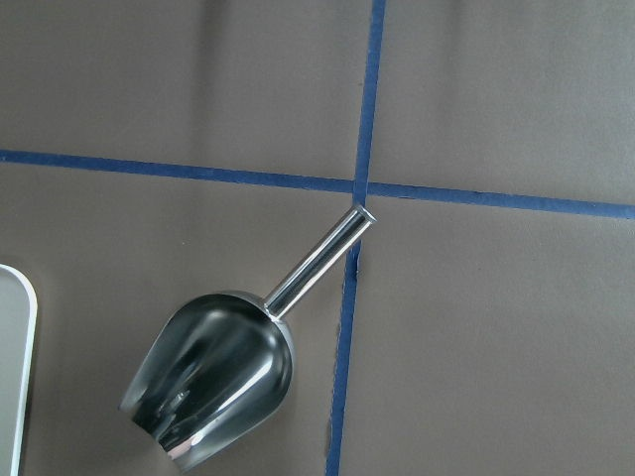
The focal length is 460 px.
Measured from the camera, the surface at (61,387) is 36.3 centimetres away.
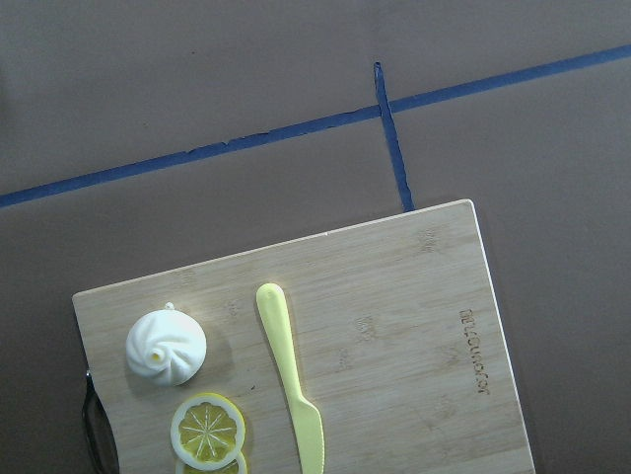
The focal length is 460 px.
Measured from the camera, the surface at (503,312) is 38.1 centimetres away.
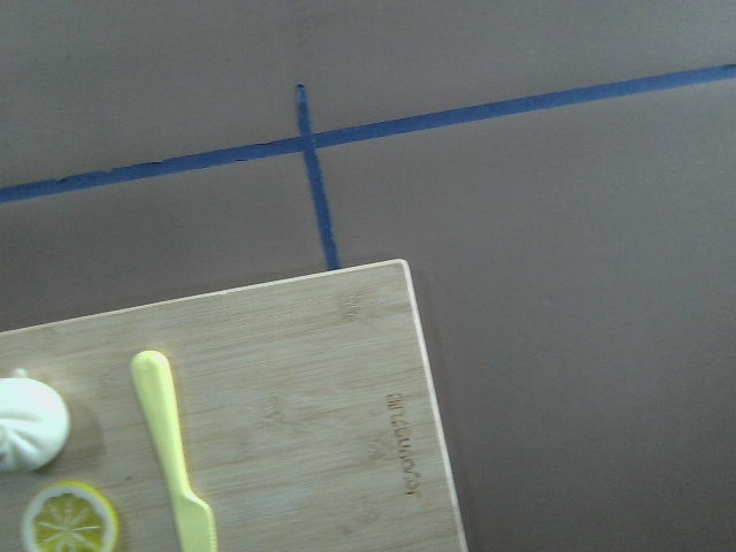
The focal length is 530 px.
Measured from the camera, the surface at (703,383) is 37.5 centimetres away.
